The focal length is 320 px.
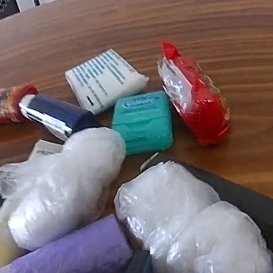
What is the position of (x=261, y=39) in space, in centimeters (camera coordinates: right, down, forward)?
(12.0, -10.1, 29.3)

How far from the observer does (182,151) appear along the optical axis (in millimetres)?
196

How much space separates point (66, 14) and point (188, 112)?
42.8 cm

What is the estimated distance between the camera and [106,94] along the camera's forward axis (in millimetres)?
247

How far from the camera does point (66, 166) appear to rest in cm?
15.2

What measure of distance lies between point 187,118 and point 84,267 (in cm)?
10.7

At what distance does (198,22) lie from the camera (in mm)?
355

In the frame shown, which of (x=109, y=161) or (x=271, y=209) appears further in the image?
(x=109, y=161)

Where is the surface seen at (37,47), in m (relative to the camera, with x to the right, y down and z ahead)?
(-0.147, -0.128, 0.434)

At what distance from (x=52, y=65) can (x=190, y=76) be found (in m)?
0.21

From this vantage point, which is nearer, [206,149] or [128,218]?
[128,218]

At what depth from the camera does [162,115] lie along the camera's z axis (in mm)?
202

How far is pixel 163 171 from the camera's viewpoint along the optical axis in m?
0.14

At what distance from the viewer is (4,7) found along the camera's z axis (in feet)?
5.66

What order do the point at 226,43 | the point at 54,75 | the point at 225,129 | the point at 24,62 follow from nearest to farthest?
1. the point at 225,129
2. the point at 226,43
3. the point at 54,75
4. the point at 24,62

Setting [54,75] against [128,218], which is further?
[54,75]

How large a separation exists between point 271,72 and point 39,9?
0.56m

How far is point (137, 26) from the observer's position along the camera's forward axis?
387 mm

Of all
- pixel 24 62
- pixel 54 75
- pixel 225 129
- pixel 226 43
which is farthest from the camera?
pixel 24 62

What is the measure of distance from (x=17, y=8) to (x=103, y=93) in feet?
6.07

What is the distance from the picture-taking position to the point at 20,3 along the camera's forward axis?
71.22 inches

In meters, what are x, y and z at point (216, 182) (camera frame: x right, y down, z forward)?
(0.038, 0.022, 0.147)

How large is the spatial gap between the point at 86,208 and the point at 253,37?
250 mm
